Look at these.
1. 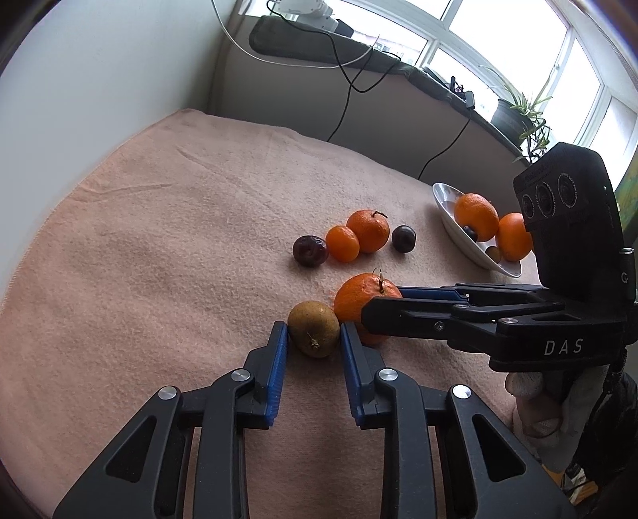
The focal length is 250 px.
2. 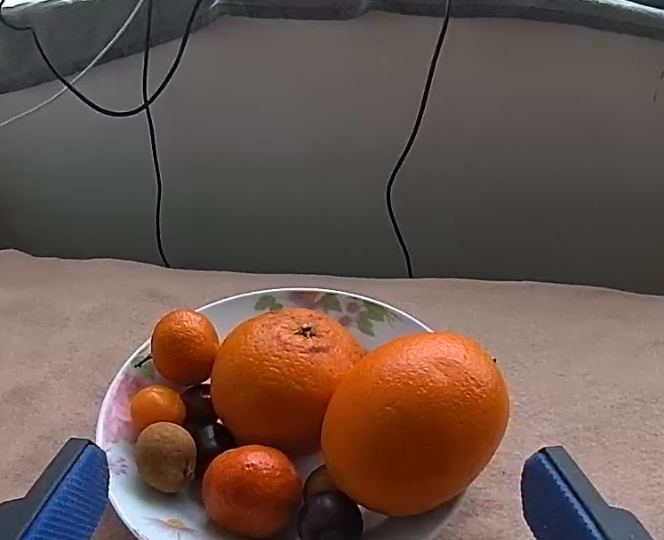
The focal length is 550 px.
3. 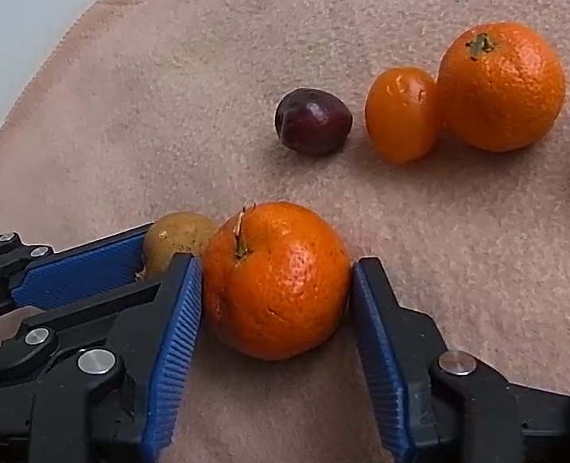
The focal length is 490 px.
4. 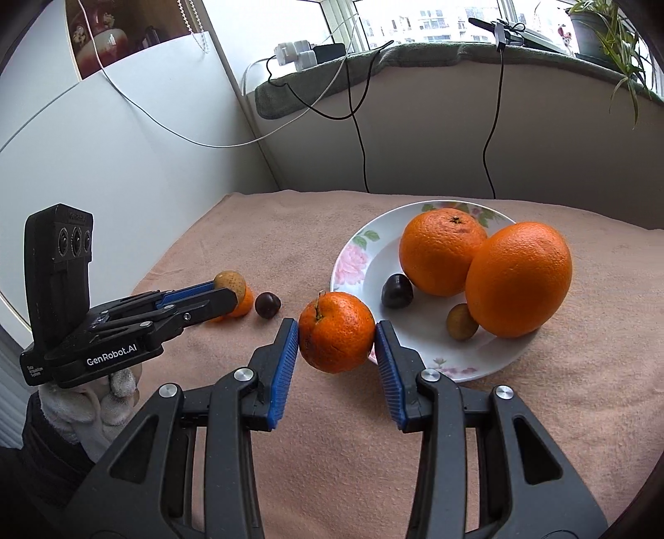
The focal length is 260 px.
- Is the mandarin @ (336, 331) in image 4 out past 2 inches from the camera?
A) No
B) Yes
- B)
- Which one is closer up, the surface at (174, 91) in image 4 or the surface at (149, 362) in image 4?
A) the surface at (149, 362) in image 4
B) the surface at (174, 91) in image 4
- A)
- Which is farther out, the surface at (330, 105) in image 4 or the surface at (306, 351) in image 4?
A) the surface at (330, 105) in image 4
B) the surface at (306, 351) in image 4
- A)
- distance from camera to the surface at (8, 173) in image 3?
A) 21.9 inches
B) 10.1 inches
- B)
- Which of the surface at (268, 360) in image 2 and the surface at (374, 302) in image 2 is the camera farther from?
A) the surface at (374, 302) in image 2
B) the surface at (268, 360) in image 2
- A)
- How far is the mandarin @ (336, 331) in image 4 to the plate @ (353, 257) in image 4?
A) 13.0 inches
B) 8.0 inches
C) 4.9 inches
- C)
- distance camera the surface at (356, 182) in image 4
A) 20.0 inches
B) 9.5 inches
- A)
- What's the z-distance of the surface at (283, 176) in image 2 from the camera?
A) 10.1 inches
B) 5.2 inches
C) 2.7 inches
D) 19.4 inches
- D)
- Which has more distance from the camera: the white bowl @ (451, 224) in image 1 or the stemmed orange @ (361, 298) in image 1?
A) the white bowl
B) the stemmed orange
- A)
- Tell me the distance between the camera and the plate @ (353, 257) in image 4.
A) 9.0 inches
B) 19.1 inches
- A)
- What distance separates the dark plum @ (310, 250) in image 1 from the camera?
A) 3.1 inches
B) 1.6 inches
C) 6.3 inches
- C)
